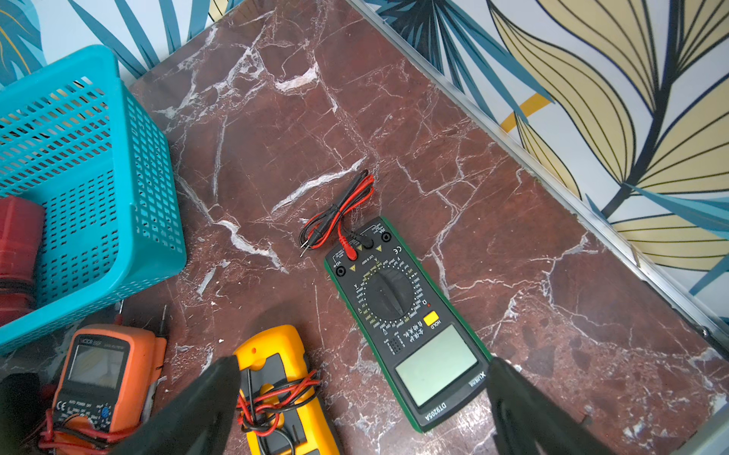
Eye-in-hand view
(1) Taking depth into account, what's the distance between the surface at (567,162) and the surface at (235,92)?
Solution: Around 0.440m.
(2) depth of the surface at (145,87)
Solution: Around 0.403m.
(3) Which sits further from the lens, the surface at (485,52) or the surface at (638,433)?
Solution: The surface at (485,52).
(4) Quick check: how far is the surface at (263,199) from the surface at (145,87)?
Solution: Around 0.289m.
